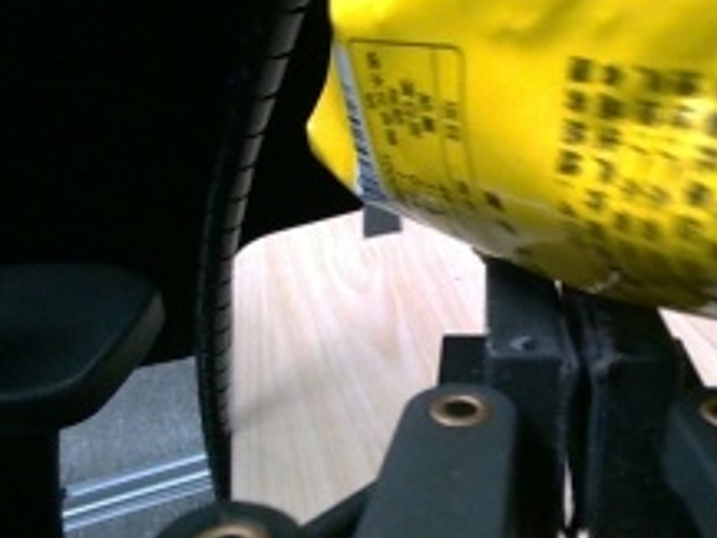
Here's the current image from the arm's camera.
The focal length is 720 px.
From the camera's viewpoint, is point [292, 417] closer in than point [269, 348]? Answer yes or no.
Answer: yes
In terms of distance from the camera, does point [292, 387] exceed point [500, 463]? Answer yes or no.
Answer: yes
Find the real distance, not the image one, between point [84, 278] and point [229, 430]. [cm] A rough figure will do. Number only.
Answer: 9
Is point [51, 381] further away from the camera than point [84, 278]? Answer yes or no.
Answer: no
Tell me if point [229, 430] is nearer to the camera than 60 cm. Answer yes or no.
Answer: yes
